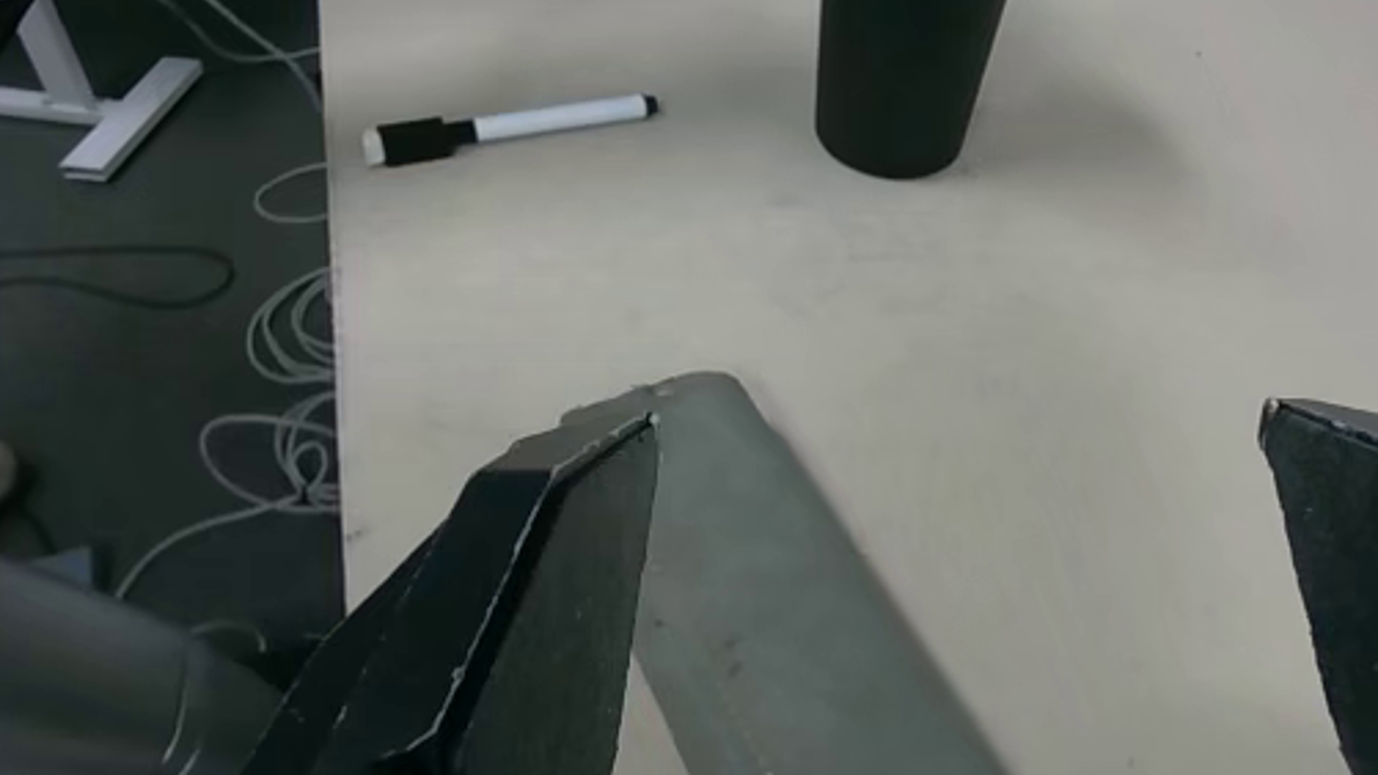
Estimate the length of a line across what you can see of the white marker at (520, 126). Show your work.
Physical size ≈ 11.0 cm
Opposite edges: (363, 149), (657, 107)
Size in pixels = √((657 − 363)² + (149 − 107)²) = 297 px
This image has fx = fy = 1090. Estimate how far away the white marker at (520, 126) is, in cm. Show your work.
Depth = focal length × physical size ÷ size in pixels = 1090 × 11.0 ÷ 297 = 40.4 cm
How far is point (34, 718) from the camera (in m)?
0.386
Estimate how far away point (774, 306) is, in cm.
36.2
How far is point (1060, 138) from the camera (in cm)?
45.1
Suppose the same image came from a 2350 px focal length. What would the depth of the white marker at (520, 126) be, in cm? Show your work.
Depth = focal length × physical size ÷ size in pixels = 2350 × 11.0 ÷ 297 = 87.0 cm
